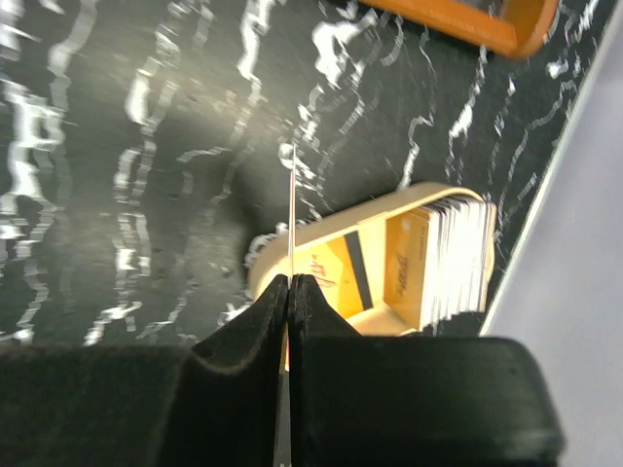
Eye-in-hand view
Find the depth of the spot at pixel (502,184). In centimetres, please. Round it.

around 34 cm

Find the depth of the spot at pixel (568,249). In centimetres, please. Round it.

around 37 cm

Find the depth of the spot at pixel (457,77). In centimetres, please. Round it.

around 30 cm

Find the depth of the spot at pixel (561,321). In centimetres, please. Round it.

around 36 cm

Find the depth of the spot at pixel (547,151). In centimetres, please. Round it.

around 35 cm

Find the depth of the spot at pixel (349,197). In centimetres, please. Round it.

around 30 cm

